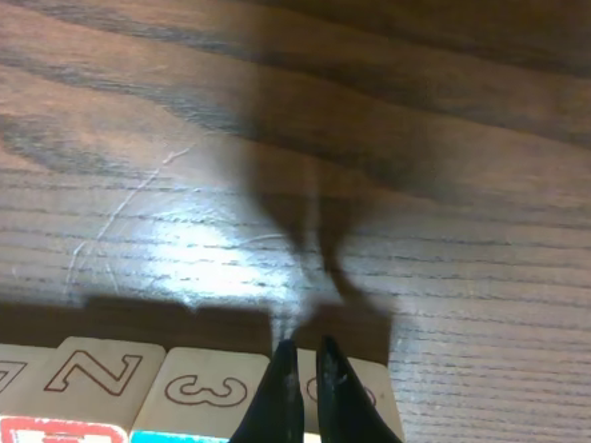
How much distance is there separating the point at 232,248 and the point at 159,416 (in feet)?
0.142

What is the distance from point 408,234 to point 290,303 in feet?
0.121

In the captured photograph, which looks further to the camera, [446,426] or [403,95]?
[446,426]

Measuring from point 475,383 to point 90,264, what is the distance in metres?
0.115

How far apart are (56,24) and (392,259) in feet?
0.323

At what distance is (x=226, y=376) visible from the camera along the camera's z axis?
114 mm

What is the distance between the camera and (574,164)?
10.4cm

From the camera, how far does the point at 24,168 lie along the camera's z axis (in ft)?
0.357

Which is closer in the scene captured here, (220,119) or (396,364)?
(220,119)

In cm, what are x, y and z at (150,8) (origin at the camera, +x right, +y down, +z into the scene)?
(-3.2, -4.8, 9.6)

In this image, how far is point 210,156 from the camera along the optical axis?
10.6cm

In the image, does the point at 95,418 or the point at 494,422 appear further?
the point at 494,422

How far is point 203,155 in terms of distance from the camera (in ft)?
0.349

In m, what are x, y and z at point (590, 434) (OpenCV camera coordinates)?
(0.090, 0.065, 0.131)

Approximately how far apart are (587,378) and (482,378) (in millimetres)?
30

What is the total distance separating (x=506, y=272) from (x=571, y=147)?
35 mm

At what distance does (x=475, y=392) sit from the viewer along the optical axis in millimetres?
127

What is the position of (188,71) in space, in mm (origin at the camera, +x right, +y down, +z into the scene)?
(-25, -35, 100)

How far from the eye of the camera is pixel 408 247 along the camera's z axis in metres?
0.113

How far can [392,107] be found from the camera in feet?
0.331

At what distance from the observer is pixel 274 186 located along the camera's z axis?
10.8cm
